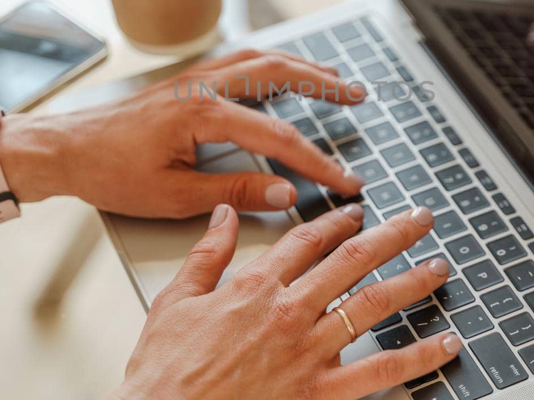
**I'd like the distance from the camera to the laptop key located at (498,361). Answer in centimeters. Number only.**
59

